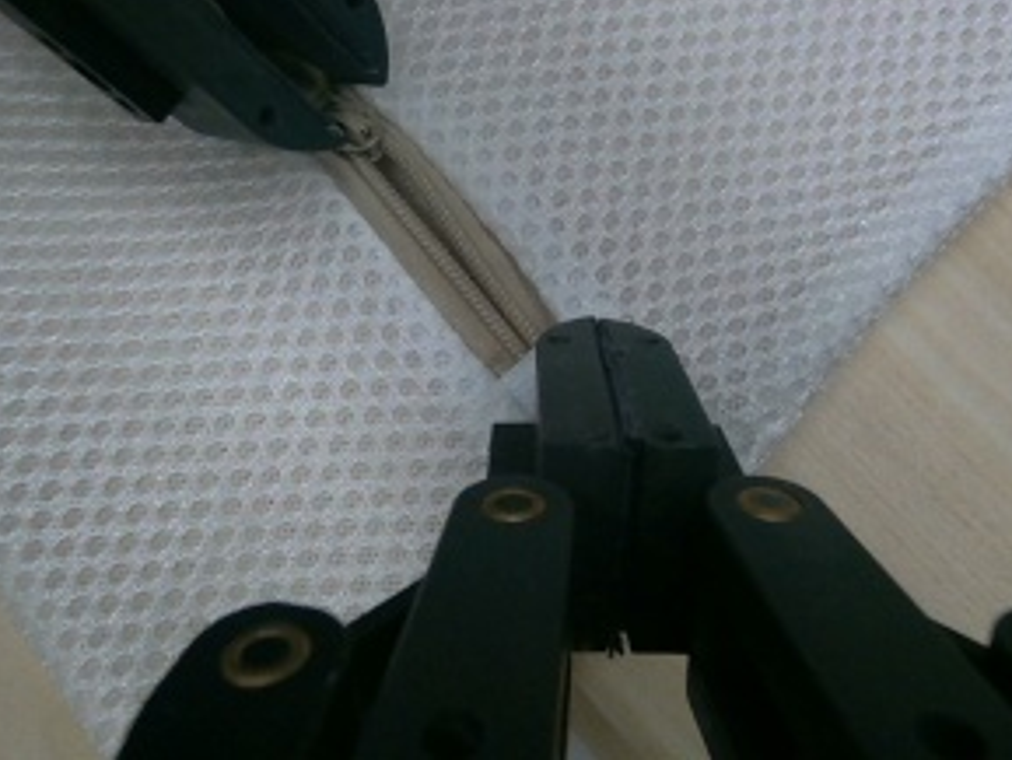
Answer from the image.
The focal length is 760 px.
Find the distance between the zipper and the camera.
About 12.1 cm
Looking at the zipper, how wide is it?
About 1.4 cm
